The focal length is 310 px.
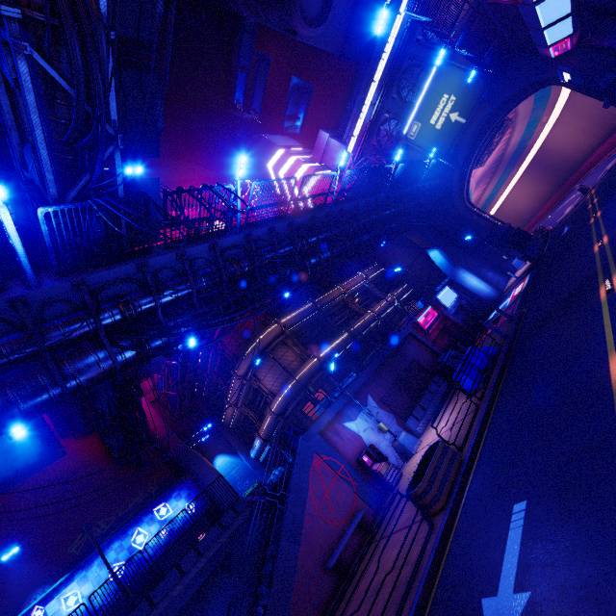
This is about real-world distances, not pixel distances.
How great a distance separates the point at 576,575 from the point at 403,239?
38.0 meters

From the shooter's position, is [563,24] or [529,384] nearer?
[529,384]

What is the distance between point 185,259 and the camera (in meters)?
11.9

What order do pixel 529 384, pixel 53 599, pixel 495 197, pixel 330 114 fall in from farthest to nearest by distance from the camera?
1. pixel 495 197
2. pixel 330 114
3. pixel 53 599
4. pixel 529 384

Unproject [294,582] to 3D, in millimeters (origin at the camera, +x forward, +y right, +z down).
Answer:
(11109, -503, 9912)

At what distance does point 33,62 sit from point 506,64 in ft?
117

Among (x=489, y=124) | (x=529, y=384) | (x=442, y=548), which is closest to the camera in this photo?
(x=442, y=548)

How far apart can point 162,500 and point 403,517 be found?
19.1 meters

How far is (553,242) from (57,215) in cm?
3425

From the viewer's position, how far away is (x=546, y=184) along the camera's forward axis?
5291 centimetres

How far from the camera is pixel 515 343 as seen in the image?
14992 mm

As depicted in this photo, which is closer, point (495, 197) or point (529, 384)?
point (529, 384)

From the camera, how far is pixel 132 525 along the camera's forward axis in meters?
20.7

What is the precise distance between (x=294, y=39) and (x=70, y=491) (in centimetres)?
6217

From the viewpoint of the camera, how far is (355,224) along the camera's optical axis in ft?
70.2

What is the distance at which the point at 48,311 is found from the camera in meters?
9.45

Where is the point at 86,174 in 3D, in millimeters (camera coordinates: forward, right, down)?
(9383, -6759, -4061)

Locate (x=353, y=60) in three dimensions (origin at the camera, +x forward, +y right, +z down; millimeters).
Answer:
(44688, 6633, -35959)

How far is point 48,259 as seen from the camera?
12398 millimetres

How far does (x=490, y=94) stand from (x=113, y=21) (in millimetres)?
31396

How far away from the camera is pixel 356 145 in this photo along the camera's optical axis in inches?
1560

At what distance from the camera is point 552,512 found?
548cm

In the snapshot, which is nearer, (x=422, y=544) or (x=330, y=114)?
(x=422, y=544)
